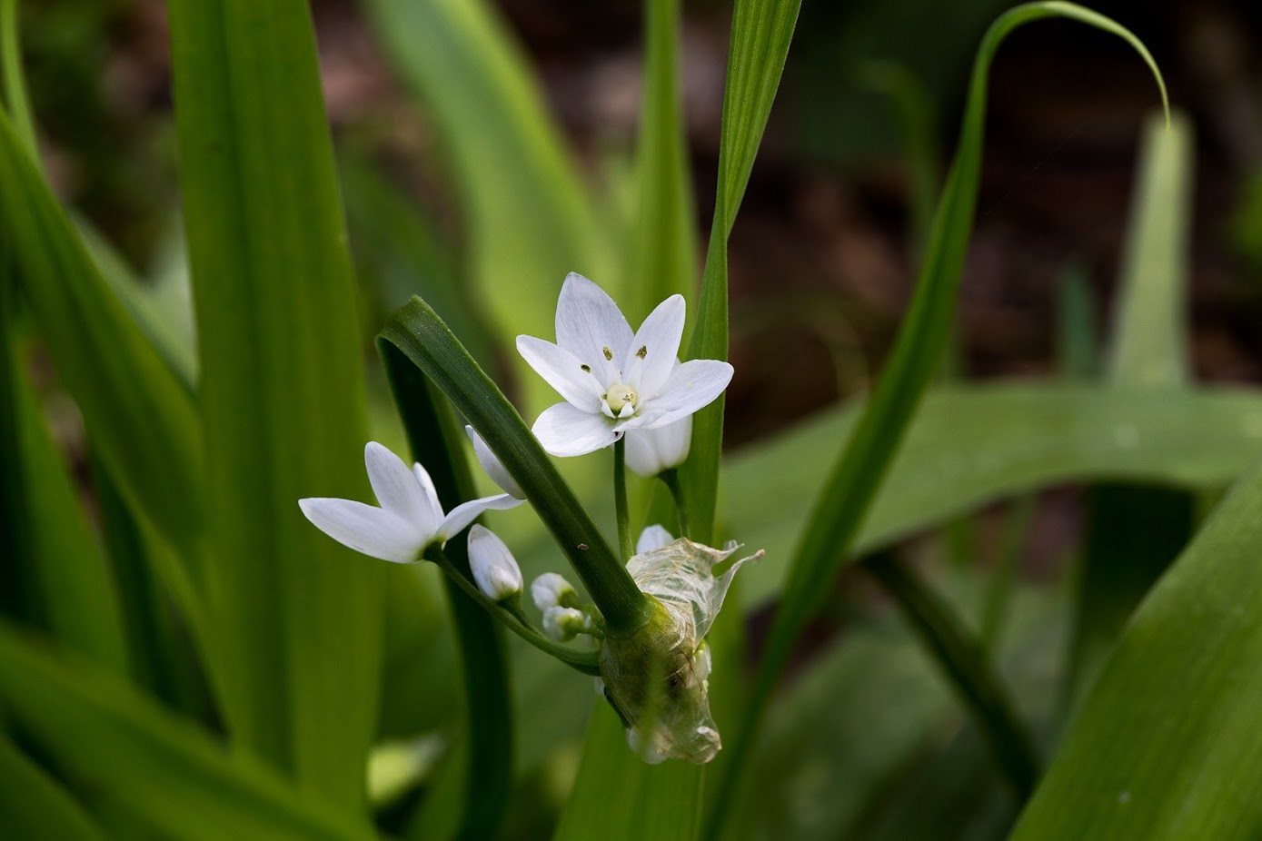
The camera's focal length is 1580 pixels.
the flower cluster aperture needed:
0.038 m
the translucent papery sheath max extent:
0.018 m
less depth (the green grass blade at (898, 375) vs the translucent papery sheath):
The translucent papery sheath
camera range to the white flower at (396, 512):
0.122 m
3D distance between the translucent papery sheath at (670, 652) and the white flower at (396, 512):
0.024 m
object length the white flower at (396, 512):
0.017 m
